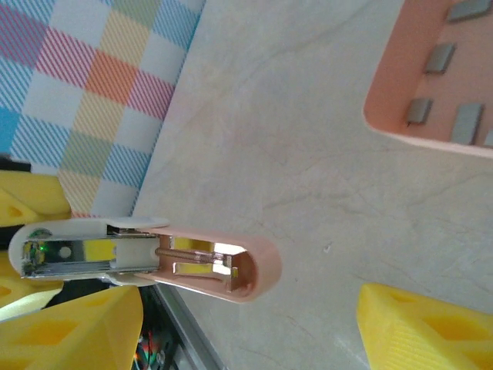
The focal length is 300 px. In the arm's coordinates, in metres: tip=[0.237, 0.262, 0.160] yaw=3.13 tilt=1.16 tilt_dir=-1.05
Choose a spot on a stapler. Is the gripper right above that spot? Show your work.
Stapler: at (127, 250)
Spot straight below the gripper: (439, 313)
Offset right in the image ≈ -0.055 m
Offset up in the image ≈ 0.023 m
Image right, in the arm's axes = (cos(yaw), sin(yaw)) = (cos(3.13), sin(3.13)) = (-1.000, 0.012)
Image up, in the arm's axes = (-sin(yaw), cos(yaw)) = (-0.012, -1.000)
Move = offset right × image right + offset up × image up = -0.055 × (-1.000, 0.012) + 0.023 × (-0.012, -1.000) = (0.055, -0.024) m
New position = tip + move = (0.237, 0.262) + (0.055, -0.024) = (0.292, 0.238) m
Length of the move = √(0.055² + (-0.024)²) = 0.060 m
Lined up (within 0.02 m)? 0.060 ≥ 0.02, so no
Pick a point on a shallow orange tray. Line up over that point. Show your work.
Shallow orange tray: at (421, 27)
Spot straight below the gripper: (439, 313)
Offset right in the image ≈ 0.049 m, after correcting for the viewing angle (in raw pixels, the point is left of the landing spot)
Offset up in the image ≈ 0.181 m
Image right, in the arm's axes = (cos(yaw), sin(yaw)) = (cos(3.13), sin(3.13)) = (-1.000, 0.012)
Image up, in the arm's axes = (-sin(yaw), cos(yaw)) = (-0.012, -1.000)
Move = offset right × image right + offset up × image up = 0.049 × (-1.000, 0.012) + 0.181 × (-0.012, -1.000) = (-0.051, -0.180) m
New position = tip + move = (0.237, 0.262) + (-0.051, -0.180) = (0.186, 0.082) m
Length of the move = √((-0.051)² + (-0.180)²) = 0.187 m
Lined up before moving (within 0.02 m)? 0.187 ≥ 0.02, so no
